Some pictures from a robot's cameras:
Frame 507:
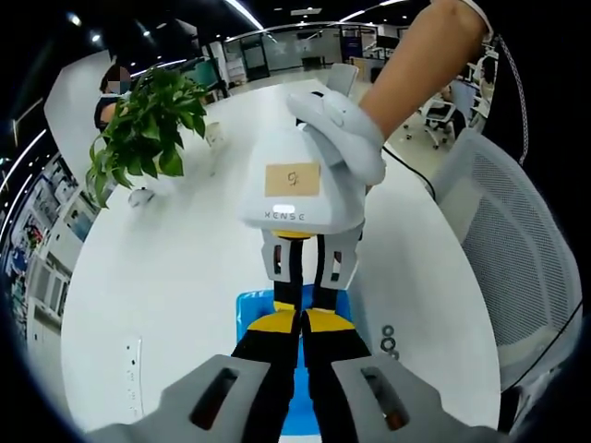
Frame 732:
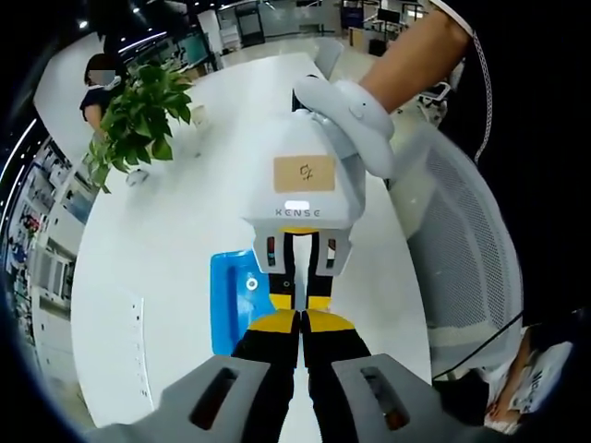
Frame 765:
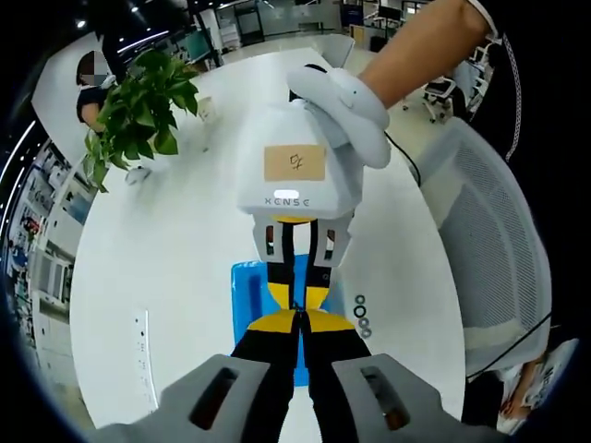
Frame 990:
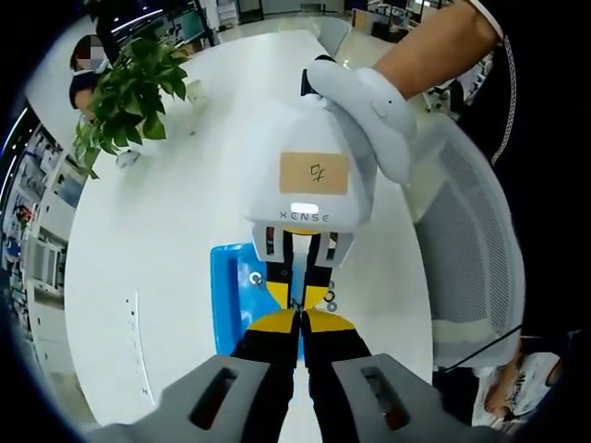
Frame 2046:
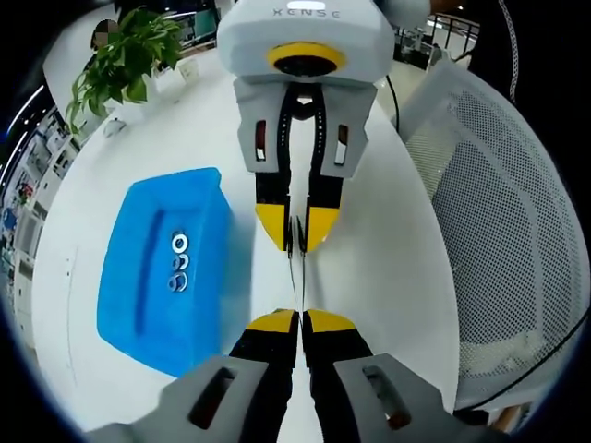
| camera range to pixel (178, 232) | 18.1 cm |
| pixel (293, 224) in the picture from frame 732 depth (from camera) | 8.7 cm |
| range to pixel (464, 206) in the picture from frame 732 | 25.1 cm |
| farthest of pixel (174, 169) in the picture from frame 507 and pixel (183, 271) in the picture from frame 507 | pixel (174, 169) in the picture from frame 507 |
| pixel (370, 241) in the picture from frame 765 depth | 30.0 cm |
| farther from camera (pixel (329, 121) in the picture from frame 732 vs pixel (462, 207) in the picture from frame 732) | pixel (462, 207) in the picture from frame 732 |
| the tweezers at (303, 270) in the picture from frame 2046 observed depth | 16.4 cm |
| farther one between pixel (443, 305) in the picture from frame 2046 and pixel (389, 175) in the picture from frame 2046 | pixel (389, 175) in the picture from frame 2046 |
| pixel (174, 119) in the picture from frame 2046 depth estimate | 32.0 cm |
